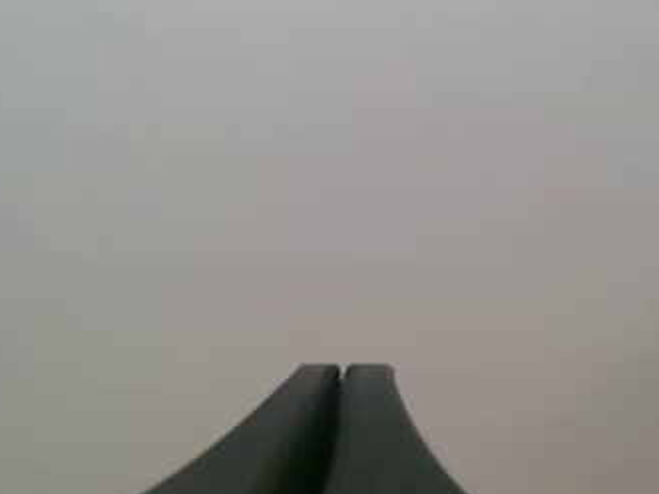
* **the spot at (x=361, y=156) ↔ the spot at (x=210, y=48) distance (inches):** 4.4
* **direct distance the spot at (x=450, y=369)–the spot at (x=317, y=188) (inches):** 5.5
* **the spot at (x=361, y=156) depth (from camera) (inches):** 18.6
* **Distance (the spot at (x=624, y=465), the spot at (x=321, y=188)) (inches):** 10.2
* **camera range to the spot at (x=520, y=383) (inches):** 18.8
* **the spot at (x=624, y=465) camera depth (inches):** 18.7
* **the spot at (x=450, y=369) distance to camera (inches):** 19.0
